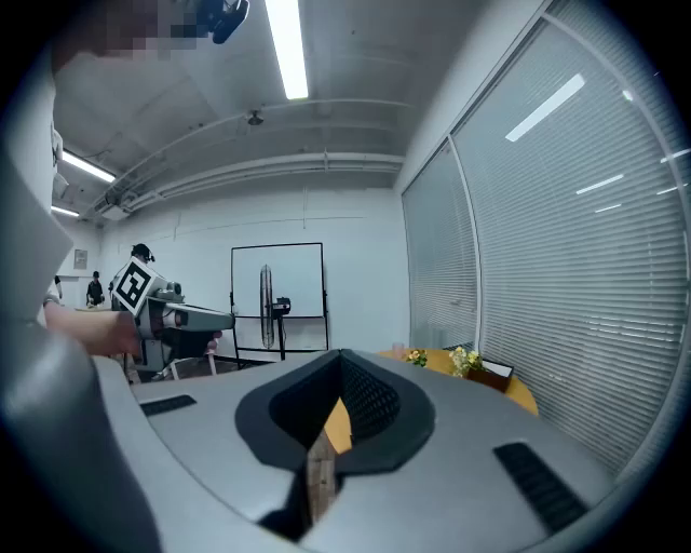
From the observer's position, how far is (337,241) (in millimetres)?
2335

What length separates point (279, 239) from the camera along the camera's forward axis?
2.306 m

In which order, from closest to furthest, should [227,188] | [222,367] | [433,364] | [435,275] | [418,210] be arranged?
1. [433,364]
2. [435,275]
3. [418,210]
4. [222,367]
5. [227,188]

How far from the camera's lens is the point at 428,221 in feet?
5.139

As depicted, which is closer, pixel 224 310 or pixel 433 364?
pixel 433 364

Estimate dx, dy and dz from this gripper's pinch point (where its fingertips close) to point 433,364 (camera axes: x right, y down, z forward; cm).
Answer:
(56.7, 52.8, 77.6)

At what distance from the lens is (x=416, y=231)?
1.850 meters

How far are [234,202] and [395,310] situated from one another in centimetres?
310.1

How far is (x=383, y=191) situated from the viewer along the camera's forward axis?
2.419 meters

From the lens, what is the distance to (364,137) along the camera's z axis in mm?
2193

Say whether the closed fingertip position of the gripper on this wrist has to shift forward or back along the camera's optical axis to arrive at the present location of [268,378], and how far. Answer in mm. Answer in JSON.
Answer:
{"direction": "back", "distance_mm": 42}

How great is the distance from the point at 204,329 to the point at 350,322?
2.185 metres

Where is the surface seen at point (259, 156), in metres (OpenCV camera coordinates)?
(-1.379, -1.889, 2.133)

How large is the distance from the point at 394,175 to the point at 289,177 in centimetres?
167.6

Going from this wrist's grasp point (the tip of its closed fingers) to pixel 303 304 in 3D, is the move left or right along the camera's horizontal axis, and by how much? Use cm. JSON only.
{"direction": "left", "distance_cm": 51.6}

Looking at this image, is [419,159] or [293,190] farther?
[293,190]

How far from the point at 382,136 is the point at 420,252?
81.53 inches

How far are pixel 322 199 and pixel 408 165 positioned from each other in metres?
1.320

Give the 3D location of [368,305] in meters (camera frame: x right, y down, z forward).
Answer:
(0.335, 0.458, 2.277)

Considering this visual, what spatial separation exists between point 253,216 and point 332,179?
4.535ft

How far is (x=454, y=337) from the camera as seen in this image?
3.935ft

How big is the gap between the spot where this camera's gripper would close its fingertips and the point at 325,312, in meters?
1.995

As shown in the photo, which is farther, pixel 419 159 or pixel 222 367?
pixel 222 367

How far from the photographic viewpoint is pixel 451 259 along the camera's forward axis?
1242 millimetres

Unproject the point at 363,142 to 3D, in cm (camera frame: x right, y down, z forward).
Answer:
(29.1, -208.7, 219.1)

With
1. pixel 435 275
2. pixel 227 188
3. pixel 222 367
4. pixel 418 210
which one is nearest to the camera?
pixel 435 275

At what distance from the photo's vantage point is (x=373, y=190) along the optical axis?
2.416 m
